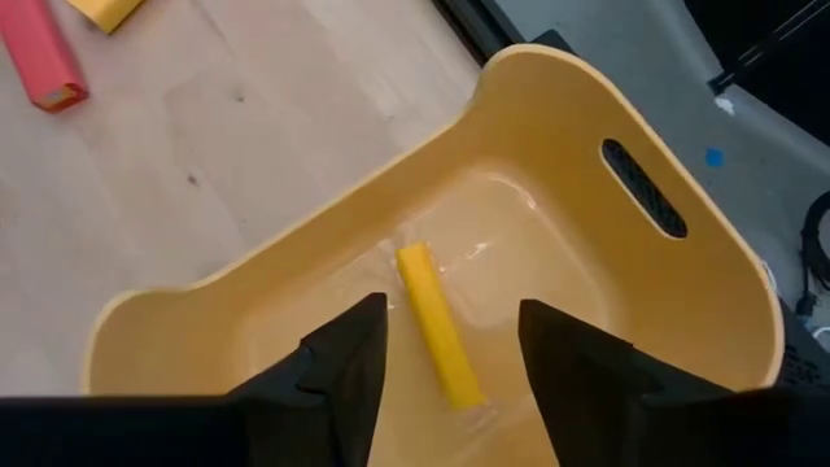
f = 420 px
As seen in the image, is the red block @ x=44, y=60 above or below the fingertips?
above
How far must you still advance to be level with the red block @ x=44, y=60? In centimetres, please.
14.2
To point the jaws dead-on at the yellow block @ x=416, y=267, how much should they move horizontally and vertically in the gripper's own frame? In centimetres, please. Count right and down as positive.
(-1.1, 2.4)
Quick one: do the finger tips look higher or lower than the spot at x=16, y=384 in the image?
higher
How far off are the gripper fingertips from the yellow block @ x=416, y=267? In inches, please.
3.2
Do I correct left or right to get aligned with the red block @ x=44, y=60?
left
